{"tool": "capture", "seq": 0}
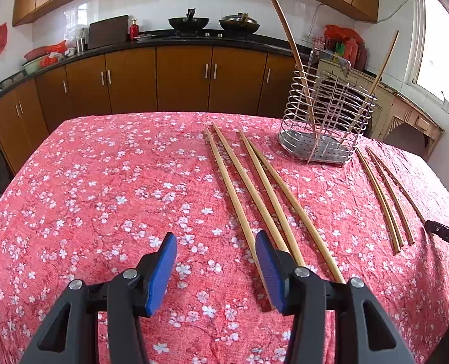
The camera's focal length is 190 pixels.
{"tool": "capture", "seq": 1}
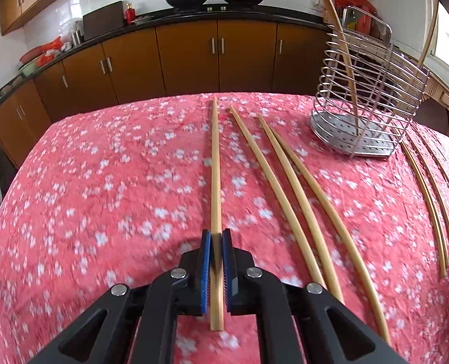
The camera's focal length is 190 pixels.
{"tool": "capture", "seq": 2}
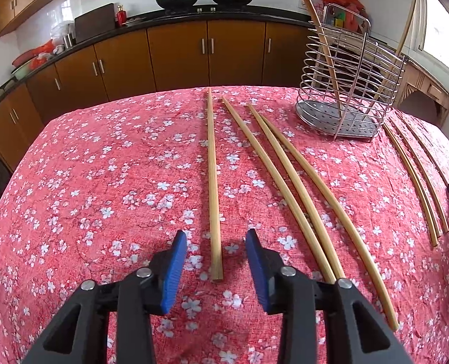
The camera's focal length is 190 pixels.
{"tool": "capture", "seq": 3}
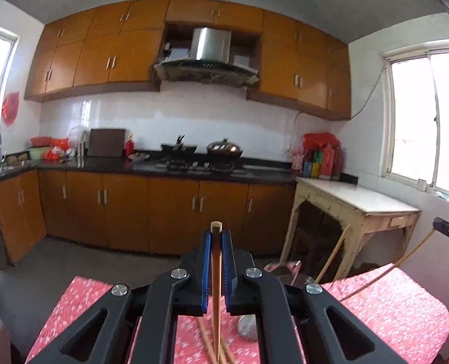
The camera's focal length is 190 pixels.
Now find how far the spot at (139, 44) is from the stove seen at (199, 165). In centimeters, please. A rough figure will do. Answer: Approximately 121 cm.
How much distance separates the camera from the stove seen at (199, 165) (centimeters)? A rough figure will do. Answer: Approximately 157 cm.
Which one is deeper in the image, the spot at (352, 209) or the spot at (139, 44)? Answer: The spot at (139, 44).
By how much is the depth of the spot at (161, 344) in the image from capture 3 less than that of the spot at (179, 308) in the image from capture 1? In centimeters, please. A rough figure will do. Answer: 2 cm.
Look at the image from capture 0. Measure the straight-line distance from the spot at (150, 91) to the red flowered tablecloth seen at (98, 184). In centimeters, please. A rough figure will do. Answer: Approximately 124 cm.
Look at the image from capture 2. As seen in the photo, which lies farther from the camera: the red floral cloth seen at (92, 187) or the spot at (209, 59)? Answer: The spot at (209, 59).
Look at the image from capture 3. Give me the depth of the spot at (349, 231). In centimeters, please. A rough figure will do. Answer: Approximately 83 cm.
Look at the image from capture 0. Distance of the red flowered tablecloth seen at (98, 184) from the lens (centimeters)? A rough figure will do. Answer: Approximately 19 cm.
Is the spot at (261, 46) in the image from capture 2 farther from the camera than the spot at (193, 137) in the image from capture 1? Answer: Yes.
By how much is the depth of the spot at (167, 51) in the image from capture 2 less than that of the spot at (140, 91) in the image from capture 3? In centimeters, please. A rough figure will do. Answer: 64 cm.
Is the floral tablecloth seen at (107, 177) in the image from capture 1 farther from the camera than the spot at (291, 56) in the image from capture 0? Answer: No.
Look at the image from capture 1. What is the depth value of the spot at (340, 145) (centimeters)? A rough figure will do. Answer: Approximately 18 cm.
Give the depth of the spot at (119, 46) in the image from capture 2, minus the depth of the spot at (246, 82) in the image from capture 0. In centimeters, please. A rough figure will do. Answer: -37 cm.
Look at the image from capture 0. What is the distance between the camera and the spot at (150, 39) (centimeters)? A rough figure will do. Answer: Approximately 103 cm.
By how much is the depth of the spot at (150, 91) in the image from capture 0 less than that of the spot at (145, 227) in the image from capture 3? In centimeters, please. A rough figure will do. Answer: 20 cm.
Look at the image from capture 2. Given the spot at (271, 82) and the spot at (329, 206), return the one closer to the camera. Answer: The spot at (329, 206).
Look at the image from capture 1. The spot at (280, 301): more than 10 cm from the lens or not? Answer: No.
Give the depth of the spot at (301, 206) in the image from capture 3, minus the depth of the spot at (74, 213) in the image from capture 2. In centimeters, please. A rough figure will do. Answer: 132 cm.
